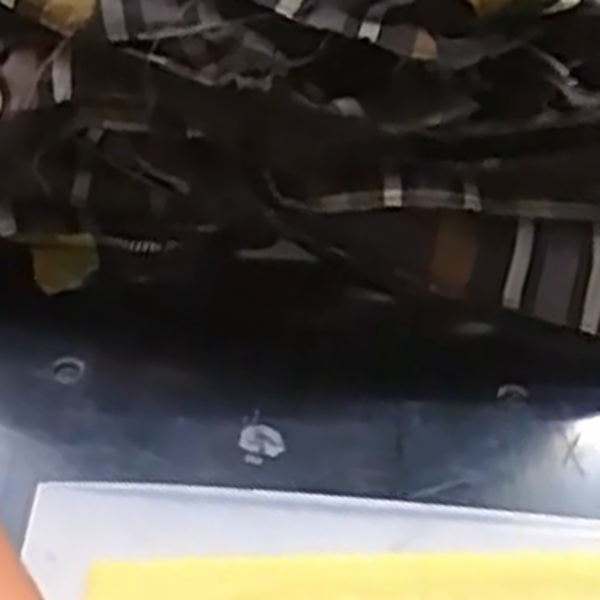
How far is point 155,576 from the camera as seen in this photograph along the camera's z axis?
320 mm

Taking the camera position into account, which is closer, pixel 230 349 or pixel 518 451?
pixel 518 451

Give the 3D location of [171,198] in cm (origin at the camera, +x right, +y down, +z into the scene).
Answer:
(-4.5, -3.5, 40.3)

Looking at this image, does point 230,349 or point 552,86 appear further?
point 230,349

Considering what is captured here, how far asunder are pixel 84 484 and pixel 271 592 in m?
0.066

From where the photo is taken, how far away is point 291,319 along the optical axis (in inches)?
17.19

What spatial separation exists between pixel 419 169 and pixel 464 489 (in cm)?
10.3

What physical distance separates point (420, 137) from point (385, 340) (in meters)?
0.098

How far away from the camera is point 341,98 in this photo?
0.355m

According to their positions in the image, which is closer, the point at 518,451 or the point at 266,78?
the point at 266,78

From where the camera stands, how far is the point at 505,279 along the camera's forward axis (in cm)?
39.4

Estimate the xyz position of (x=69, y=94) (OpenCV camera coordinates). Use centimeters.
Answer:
(-7.2, -6.4, 35.8)

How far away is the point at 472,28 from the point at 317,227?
0.267 ft

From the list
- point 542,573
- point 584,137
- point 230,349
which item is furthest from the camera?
point 230,349

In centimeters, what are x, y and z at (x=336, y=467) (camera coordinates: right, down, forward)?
(1.1, 5.1, 35.8)

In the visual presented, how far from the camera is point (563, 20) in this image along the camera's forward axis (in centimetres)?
37.8

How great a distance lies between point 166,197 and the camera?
1.324 ft

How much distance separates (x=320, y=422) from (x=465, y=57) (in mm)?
125

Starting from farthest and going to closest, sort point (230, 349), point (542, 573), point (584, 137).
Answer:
point (230, 349) > point (584, 137) > point (542, 573)

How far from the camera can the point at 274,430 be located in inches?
14.65

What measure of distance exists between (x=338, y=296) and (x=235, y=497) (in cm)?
12.0

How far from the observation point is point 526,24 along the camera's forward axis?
0.370 meters

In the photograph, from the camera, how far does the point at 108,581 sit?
318 mm
